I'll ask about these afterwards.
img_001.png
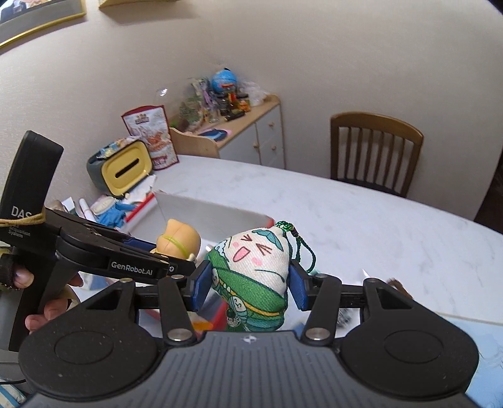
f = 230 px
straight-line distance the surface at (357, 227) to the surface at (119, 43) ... 100.0 cm.
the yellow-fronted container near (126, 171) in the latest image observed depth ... 66.5 cm.
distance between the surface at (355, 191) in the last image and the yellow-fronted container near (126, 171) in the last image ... 67.0 cm.
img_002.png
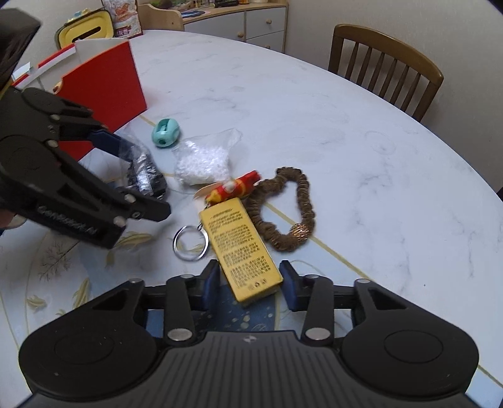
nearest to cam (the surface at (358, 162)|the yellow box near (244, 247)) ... The yellow box near (244, 247).
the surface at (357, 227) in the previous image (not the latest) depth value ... 46.9 cm.
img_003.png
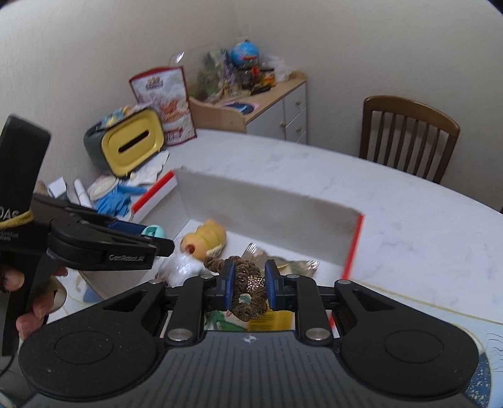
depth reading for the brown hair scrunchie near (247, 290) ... 12.3 cm.
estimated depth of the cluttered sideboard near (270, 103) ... 74.3 cm.
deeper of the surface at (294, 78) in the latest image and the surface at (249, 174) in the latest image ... The surface at (294, 78) in the latest image.
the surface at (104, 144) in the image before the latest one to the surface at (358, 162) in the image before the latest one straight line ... 25.4 cm.
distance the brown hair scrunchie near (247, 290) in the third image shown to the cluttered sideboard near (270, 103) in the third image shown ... 74.3 cm.
